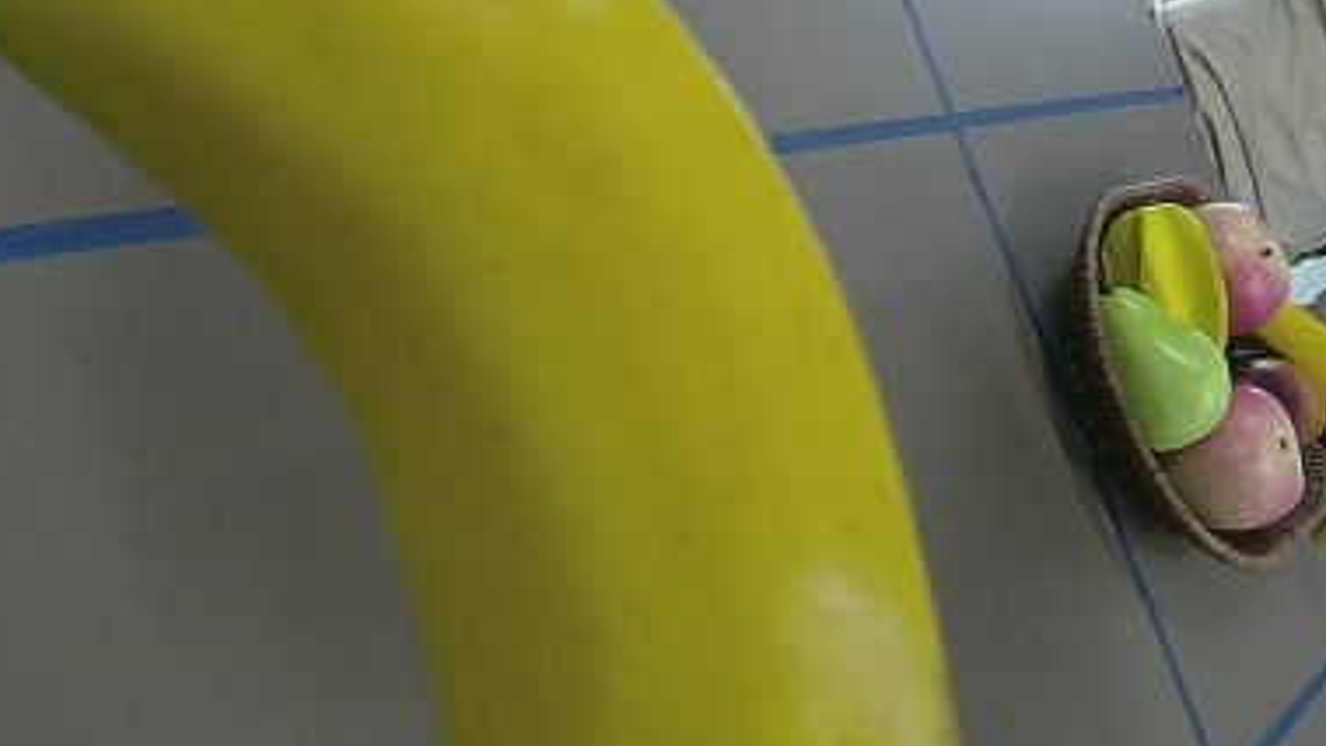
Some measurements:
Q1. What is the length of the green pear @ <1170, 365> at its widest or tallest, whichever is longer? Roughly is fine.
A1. About 8 cm.

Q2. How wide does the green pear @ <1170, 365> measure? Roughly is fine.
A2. It measures about 5 cm.

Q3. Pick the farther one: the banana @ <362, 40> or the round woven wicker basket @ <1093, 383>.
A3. The round woven wicker basket, it's more distant.

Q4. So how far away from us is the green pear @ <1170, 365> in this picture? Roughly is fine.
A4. It's roughly 88 cm from the lens.

